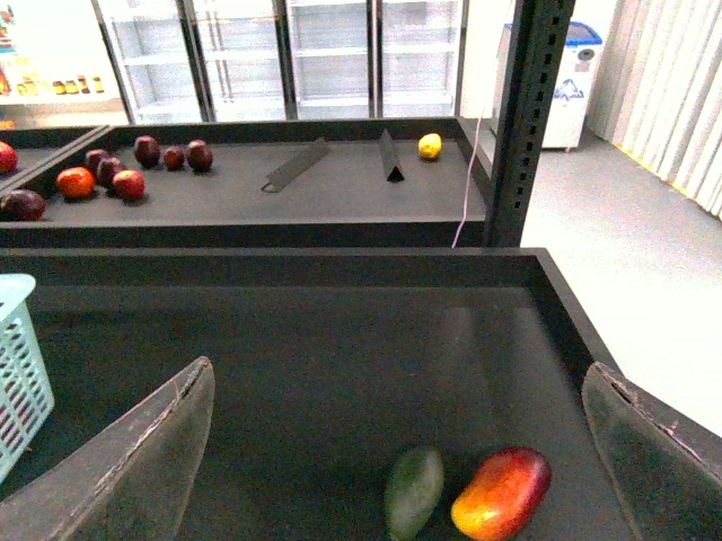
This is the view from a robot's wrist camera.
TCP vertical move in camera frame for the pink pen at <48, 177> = not in this picture
